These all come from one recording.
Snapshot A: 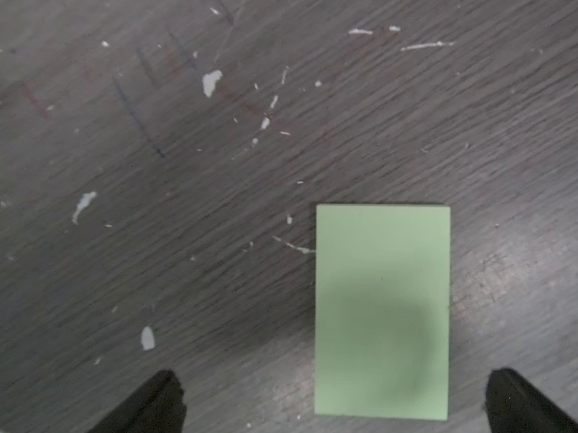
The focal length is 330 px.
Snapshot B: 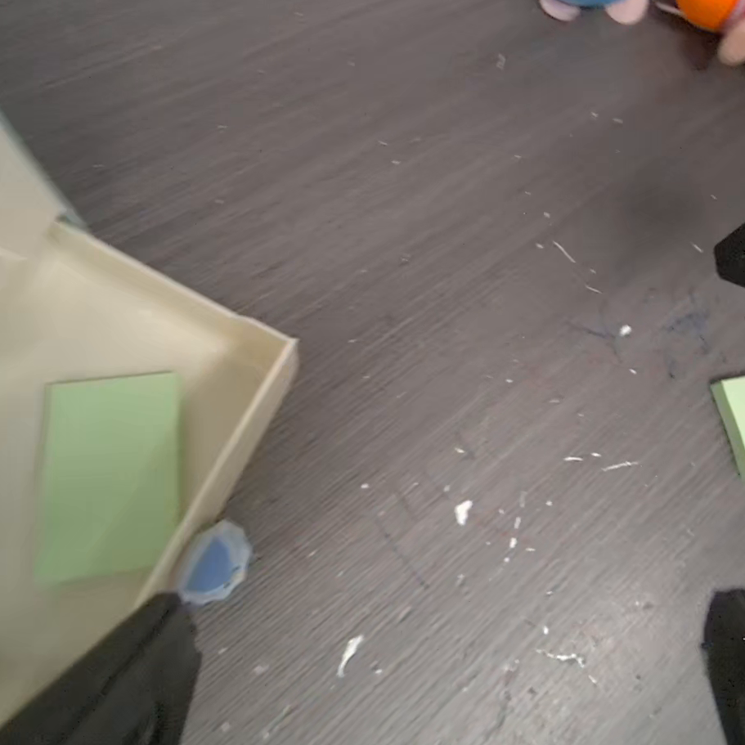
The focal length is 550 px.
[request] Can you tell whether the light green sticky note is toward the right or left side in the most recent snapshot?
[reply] Left
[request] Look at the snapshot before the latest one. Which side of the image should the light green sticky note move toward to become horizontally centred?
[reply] Left
